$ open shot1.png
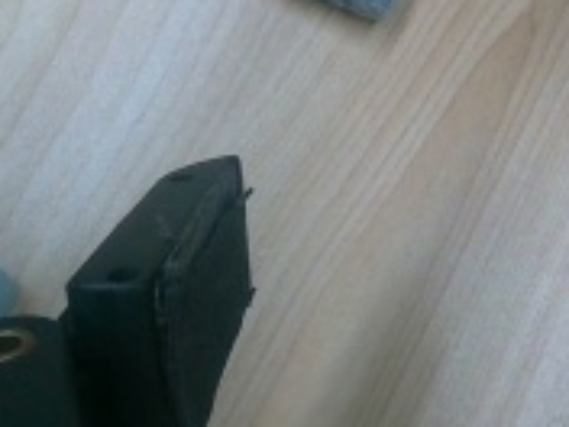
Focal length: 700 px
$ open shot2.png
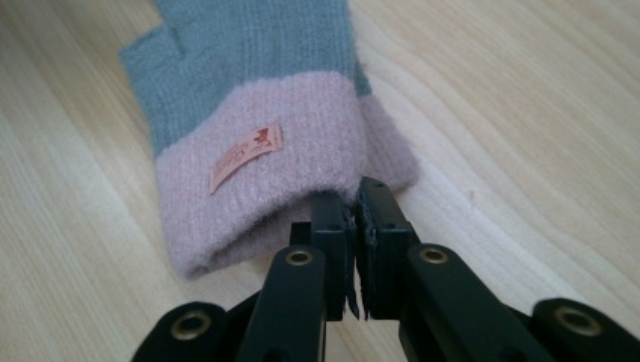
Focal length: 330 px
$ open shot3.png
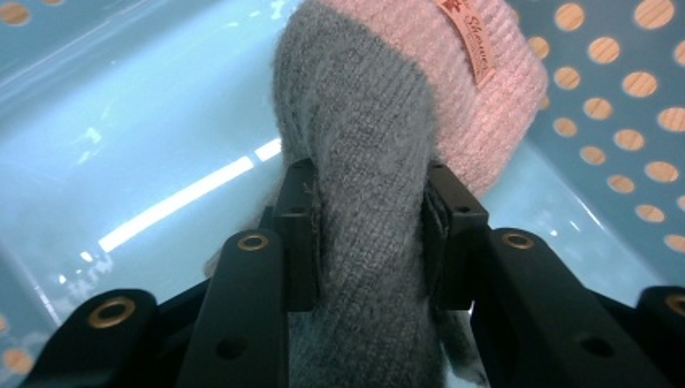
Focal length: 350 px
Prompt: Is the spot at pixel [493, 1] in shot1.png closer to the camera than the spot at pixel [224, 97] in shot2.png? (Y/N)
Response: N

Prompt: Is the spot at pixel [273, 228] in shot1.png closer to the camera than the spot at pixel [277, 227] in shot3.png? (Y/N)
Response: N

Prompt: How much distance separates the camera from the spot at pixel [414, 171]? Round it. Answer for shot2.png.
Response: 0.17 metres

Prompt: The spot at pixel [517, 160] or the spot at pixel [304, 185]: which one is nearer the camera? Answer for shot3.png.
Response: the spot at pixel [304, 185]

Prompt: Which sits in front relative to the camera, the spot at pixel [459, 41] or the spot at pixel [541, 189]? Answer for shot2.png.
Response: the spot at pixel [541, 189]

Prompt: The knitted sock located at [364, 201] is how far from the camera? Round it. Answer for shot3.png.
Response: 0.08 metres

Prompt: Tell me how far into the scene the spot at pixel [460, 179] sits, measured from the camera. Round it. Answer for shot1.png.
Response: 0.17 metres

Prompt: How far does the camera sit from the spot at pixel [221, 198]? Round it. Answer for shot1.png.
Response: 0.10 metres

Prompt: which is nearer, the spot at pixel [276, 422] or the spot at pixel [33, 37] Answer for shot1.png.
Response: the spot at pixel [276, 422]

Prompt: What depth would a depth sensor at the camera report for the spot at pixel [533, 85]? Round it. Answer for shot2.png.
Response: 0.18 metres

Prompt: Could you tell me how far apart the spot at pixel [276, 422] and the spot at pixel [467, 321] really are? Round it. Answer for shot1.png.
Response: 0.05 metres

